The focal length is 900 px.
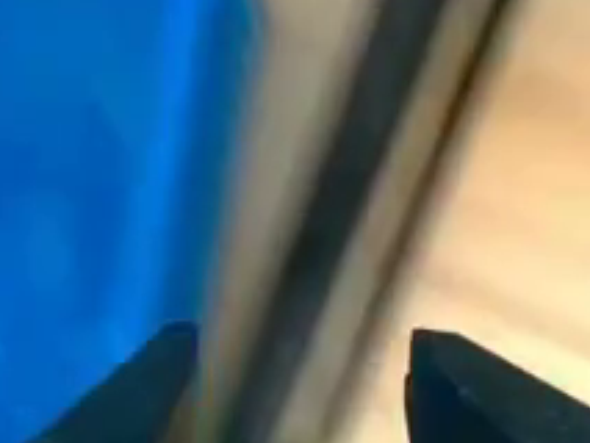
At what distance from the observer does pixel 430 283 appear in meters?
0.331

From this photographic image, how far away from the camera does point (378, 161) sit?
145mm

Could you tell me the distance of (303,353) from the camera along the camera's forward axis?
0.155 meters

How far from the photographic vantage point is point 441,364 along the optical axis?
3.70 inches

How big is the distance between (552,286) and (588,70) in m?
0.075

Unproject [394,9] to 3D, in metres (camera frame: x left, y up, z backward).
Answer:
(-0.015, 0.033, -0.139)

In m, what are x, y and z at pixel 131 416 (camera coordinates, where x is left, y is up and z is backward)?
(0.014, -0.017, -0.078)

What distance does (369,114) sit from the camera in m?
0.144

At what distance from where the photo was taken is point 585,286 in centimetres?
31.7

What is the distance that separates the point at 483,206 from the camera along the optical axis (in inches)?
12.66

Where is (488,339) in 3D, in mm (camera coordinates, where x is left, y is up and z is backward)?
(-69, -42, -328)

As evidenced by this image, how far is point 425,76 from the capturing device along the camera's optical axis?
145 millimetres

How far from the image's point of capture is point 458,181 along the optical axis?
323 mm
